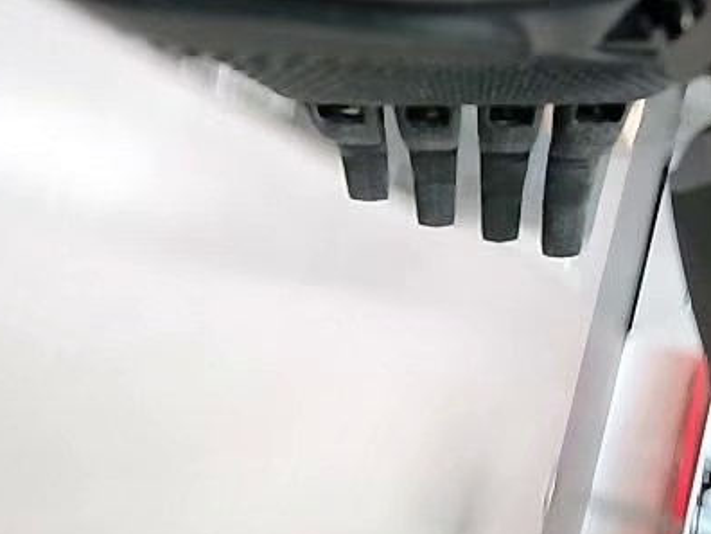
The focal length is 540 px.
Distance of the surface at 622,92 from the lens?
6.9 centimetres

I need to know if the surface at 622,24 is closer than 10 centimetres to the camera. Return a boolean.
True

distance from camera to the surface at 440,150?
13.1 centimetres

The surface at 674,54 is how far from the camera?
5.6 centimetres

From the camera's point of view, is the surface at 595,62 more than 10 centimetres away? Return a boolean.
False

